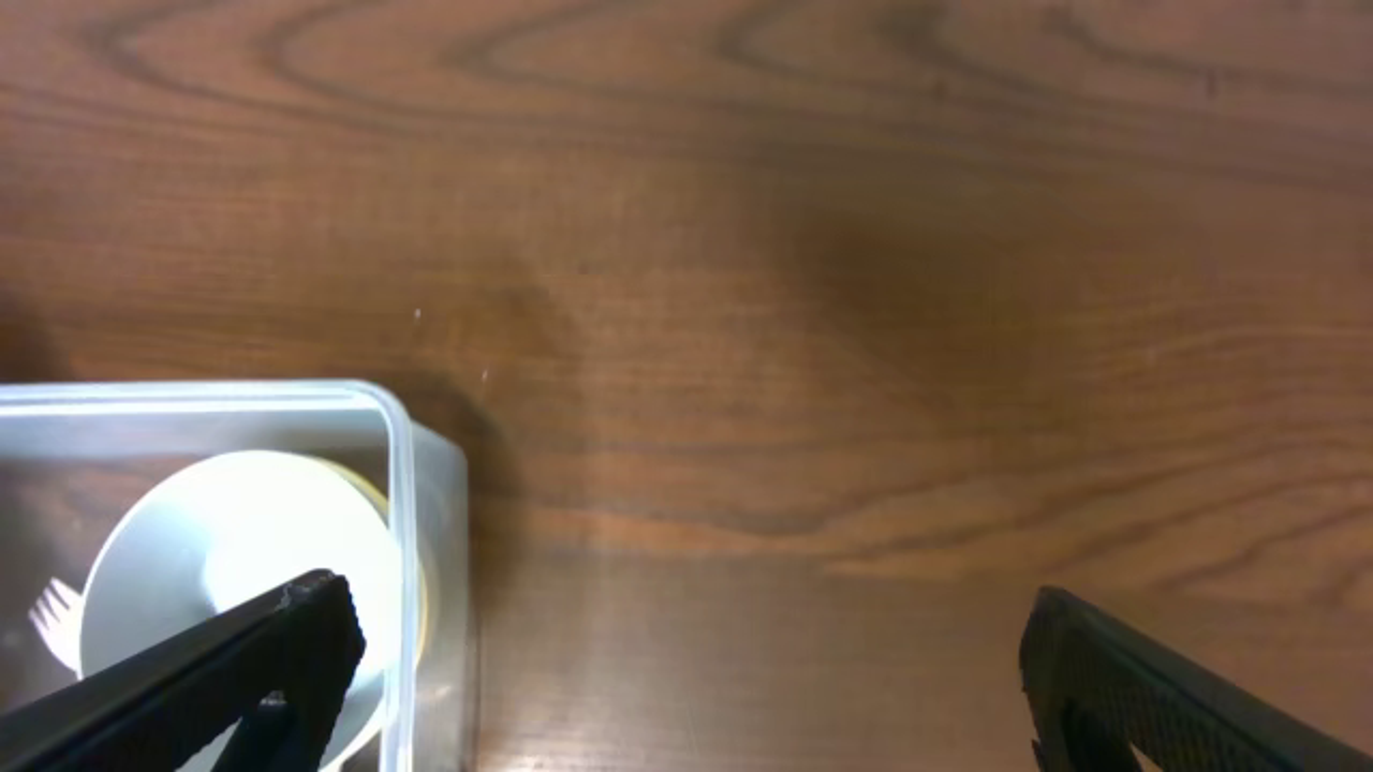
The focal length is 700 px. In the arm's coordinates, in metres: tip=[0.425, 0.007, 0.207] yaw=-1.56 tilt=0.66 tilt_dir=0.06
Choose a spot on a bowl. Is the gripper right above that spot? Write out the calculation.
Bowl: pixel (226, 560)
Going straight down, the gripper lands at: (701, 575)
Error right in the picture ≈ -0.193 m
Error up in the picture ≈ 0.005 m
Picture right, in the arm's axes = (cos(yaw), sin(yaw)) = (cos(-1.56), sin(-1.56)) = (0.011, -1.000)
Picture up, in the arm's axes = (-sin(yaw), cos(yaw)) = (1.000, 0.011)
Move = error right * picture right + error up * picture up = -0.193 * (0.011, -1.000) + 0.005 * (1.000, 0.011) = (0.003, 0.193) m
Target = tip + move = (0.425, 0.007) + (0.003, 0.193) = (0.428, 0.200) m
Distance to move = sqrt(0.003^2 + 0.193^2) = 0.193 m
Lined up (within 0.02 m)? 0.193 >= 0.02, so no
